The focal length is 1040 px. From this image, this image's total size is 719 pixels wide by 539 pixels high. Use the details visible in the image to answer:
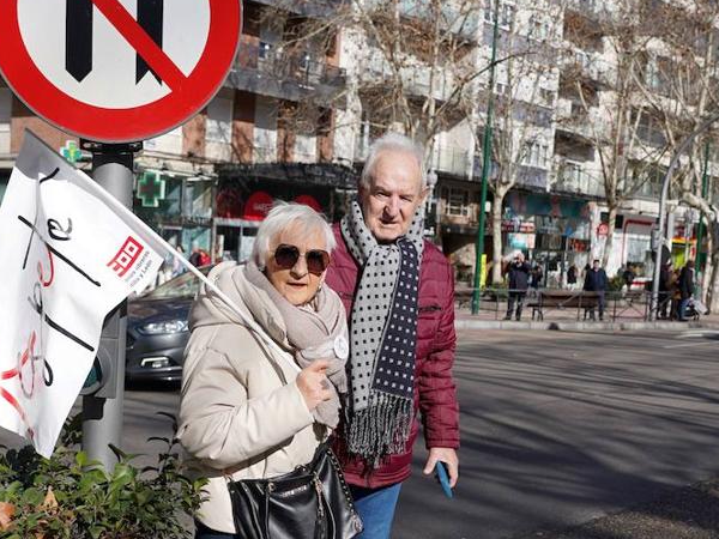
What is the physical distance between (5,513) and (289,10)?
31.4 meters

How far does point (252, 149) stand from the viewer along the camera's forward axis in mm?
35031

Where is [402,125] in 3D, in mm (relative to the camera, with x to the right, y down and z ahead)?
(1119, -3978, 29613)

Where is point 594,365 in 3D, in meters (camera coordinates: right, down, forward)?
(3.64, 1.53, 16.84)

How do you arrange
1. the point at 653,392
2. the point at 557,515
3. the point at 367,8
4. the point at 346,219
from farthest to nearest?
the point at 367,8, the point at 653,392, the point at 557,515, the point at 346,219

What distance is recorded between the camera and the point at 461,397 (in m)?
11.9

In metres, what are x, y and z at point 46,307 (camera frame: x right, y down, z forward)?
(-0.74, 0.09, 2.38)

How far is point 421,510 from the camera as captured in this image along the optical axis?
6.63m

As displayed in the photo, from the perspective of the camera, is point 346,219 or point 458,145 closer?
point 346,219

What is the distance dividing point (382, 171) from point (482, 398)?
888 centimetres

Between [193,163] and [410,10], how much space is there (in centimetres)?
821

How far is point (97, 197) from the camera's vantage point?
244cm

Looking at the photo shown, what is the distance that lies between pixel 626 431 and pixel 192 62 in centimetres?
827

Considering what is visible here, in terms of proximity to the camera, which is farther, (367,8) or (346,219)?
(367,8)

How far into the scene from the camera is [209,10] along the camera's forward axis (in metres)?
2.77

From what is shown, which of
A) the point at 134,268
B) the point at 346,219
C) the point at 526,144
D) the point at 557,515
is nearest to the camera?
the point at 134,268

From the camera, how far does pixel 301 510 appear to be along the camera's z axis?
266cm

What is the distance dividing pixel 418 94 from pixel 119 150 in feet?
111

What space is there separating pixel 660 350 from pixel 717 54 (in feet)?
58.9

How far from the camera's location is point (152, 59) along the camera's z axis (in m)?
2.72

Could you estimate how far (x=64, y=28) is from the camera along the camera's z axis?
2.67 m

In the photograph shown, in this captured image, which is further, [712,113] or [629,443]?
[712,113]

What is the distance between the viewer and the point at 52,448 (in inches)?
90.0
